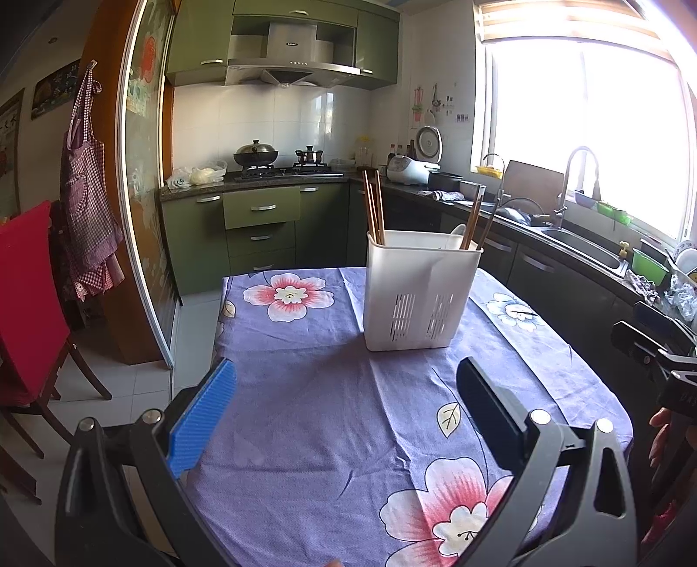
Q1. Which is the far one, the white utensil holder at 421,292 or the spot at pixel 419,183?
A1. the spot at pixel 419,183

Q2. Could you estimate how far the spot at pixel 400,68 is from the camera? Use m.
A2. 1.631 m

Q3. Which is nearest the camera out of the purple flowered cloth at 314,393 and the spot at pixel 440,507?
A3. the spot at pixel 440,507

Q4. From this vantage point, how far off is the spot at pixel 425,262? Use m.
A4. 0.303 m

Q5. How far away from the viewer does the spot at pixel 326,273 sit? Use m.
A5. 0.585 m

Q6. camera to the spot at pixel 511,186 longer than camera to the spot at pixel 431,409?
A6. yes

Q7. How long would a straight line from the spot at pixel 419,183 to the purple flowered cloth at 314,393 be? Use m.
A7. 1.527 m

